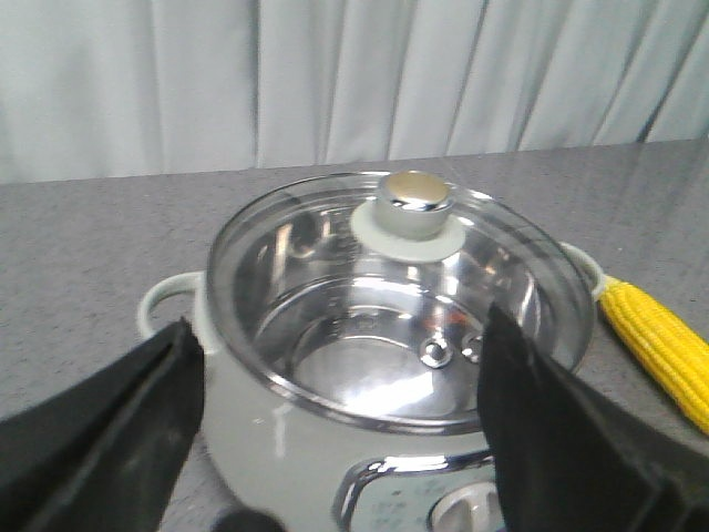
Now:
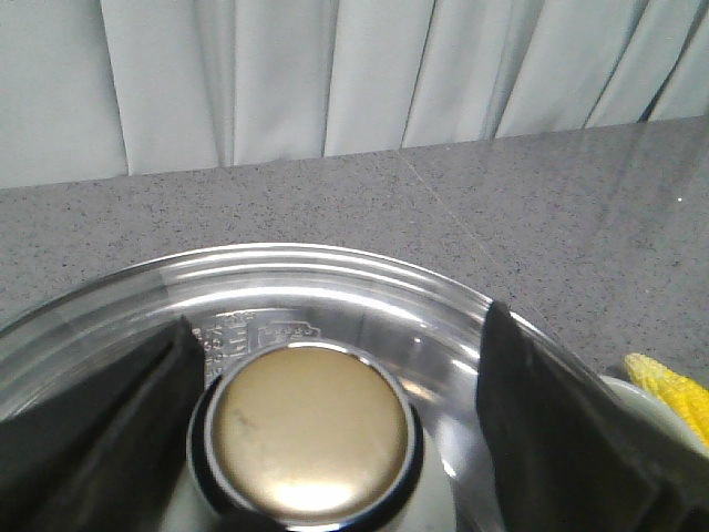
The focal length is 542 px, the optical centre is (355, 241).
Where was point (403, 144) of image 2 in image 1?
[446, 153]
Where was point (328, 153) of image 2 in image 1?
[391, 158]
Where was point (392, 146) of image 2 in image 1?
[438, 155]
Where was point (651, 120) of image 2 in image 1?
[648, 141]
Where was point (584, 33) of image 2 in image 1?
[585, 72]
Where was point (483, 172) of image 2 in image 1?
[507, 173]
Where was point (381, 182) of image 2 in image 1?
hidden
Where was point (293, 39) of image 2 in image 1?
[371, 76]
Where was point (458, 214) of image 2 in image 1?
hidden
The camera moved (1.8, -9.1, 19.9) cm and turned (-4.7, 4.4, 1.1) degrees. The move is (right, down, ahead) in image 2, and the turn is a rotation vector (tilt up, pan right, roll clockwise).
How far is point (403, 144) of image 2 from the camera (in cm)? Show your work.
Same point in image 1: (446, 153)
Lens distortion: small
Corrected for the turn = (446, 153) rotated by (4.7, -4.4, -1.1) degrees = (403, 106)
Shift in y = 106 - 144 = -38 px
Pixels from centre = 106 - 241 = -135 px
Depth = (focal length * move down - pixels from centre * move ahead) / shift = (542 * (-9.1) - (-135) * 19.9) / (-38) = (-4932.2 - (-2686.5)) / (-38) = -2245.7 / (-38) = 59.1 cm
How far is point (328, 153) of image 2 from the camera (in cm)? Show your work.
Same point in image 1: (391, 158)
Lens distortion: small
Corrected for the turn = (391, 158) rotated by (4.7, -4.4, -1.1) degrees = (347, 112)
Shift in y = 112 - 153 = -41 px
Pixels from centre = 112 - 241 = -129 px
Depth = (focal length * move down - pixels from centre * move ahead) / shift = (542 * (-9.1) - (-129) * 19.9) / (-41) = (-4932.2 - (-2567.1)) / (-41) = -2365.1 / (-41) = 57.7 cm
